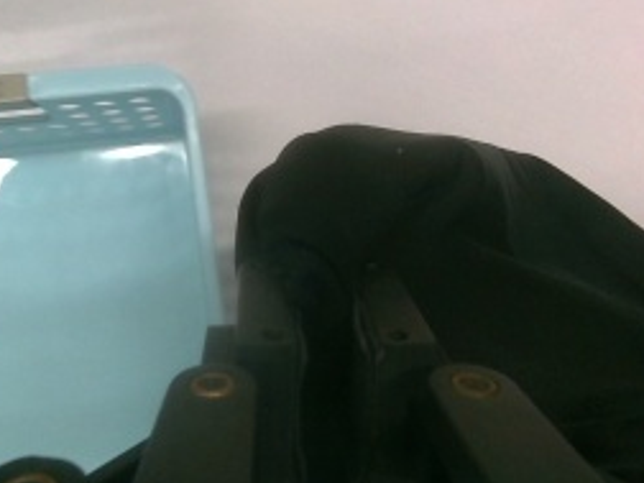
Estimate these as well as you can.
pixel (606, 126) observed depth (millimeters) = 349
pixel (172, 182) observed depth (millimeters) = 297
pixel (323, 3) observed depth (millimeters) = 312
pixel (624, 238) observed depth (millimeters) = 196
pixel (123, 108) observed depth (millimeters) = 240
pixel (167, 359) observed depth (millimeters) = 302
